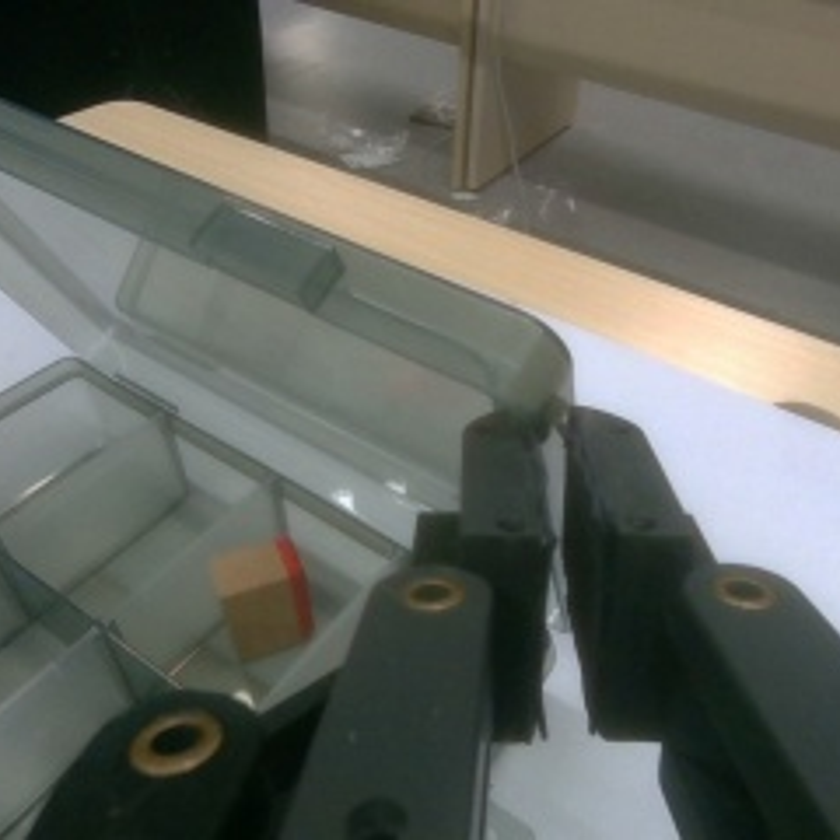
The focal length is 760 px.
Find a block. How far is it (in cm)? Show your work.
Pixel: (264, 593)
Endpoints: (222, 609), (307, 588)
Apparent size = sqrt((307 - 222)^2 + (609 - 588)^2) = 88 px
Actual size ≈ 2.3 cm
Depth = focal length * actual size / apparent size = 760 * 2.3 / 88 = 19.9 cm
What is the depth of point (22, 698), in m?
0.18
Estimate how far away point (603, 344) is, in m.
0.36
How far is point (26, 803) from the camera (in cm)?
19.4
